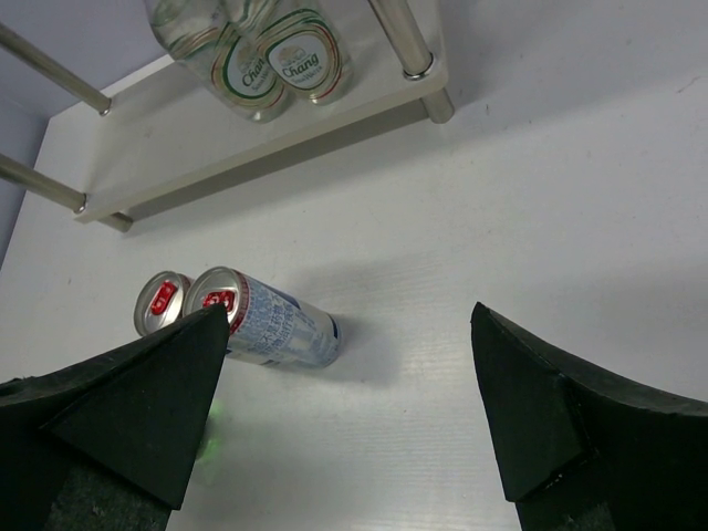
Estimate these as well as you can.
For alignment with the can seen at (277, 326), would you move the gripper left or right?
Left
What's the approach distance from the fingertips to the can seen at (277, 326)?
Approx. 8.0 cm
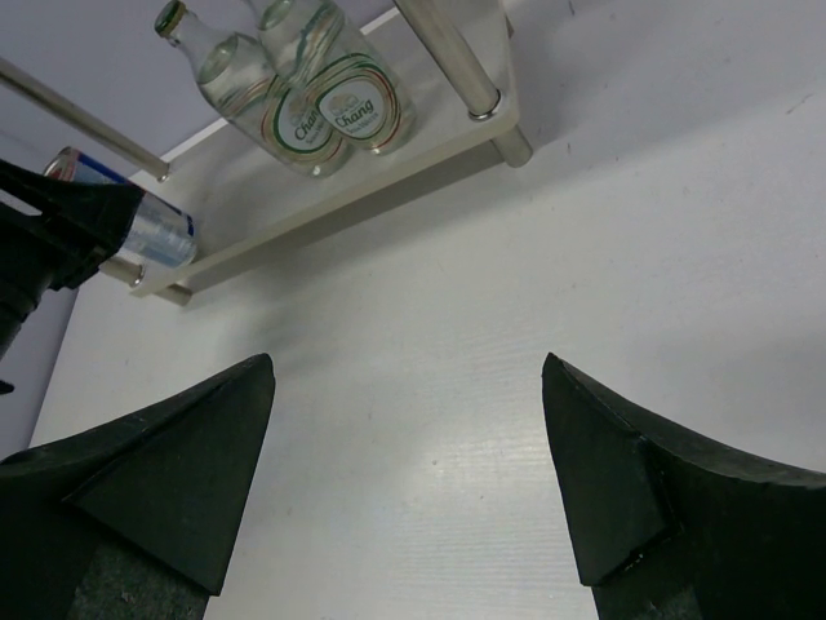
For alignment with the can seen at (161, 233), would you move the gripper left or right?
Left
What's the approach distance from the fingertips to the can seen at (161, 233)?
Approx. 28.2 cm
